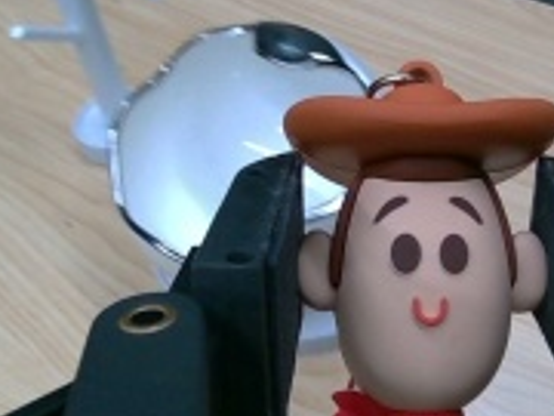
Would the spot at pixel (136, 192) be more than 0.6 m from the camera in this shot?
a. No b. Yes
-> a
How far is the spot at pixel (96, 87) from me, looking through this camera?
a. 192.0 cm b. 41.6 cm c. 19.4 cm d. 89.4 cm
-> b
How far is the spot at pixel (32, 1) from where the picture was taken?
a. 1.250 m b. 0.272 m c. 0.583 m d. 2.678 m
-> c
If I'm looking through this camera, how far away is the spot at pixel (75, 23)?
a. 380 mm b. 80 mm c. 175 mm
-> a
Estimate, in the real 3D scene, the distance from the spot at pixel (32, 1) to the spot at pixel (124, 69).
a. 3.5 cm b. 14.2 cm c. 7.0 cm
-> b
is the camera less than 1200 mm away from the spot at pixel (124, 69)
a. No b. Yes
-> b
